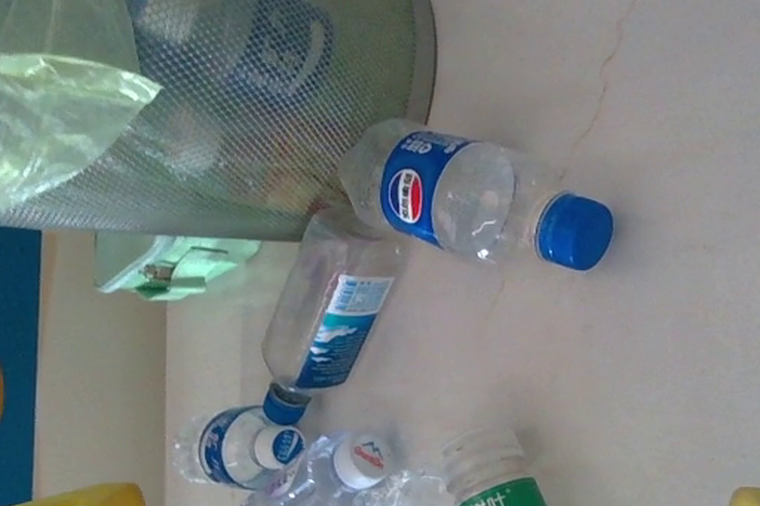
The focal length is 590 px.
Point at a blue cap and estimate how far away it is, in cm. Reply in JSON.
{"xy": [576, 224], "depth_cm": 23.6}
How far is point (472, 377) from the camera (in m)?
0.33
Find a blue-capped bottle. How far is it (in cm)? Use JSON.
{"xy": [478, 201], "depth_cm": 25.9}
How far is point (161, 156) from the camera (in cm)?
28.5
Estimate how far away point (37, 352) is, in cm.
67.7
